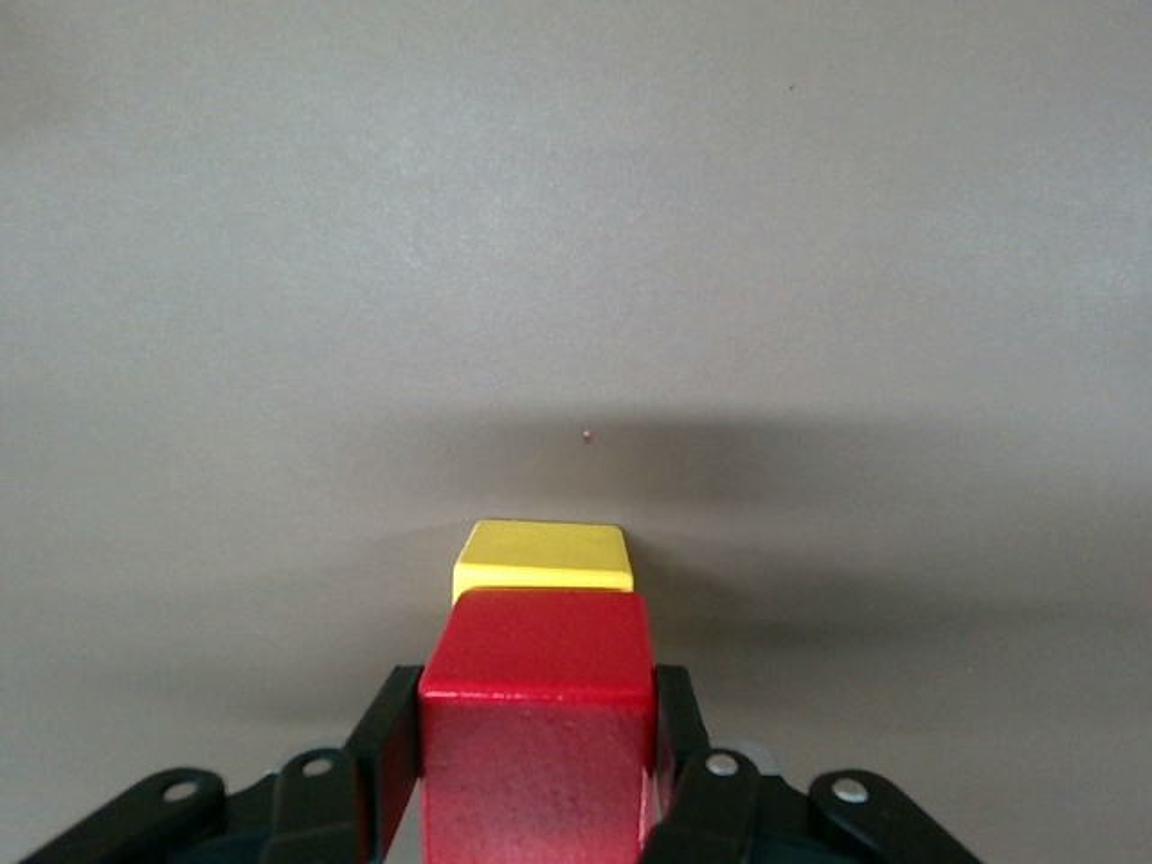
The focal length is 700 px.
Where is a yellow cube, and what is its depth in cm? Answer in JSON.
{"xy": [540, 557], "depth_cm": 19.8}
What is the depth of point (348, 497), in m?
0.23
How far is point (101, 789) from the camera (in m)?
0.25
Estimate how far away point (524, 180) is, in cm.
21.8
